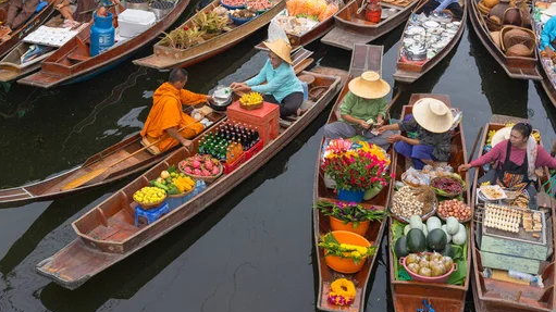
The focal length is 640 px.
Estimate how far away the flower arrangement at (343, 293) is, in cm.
605.9
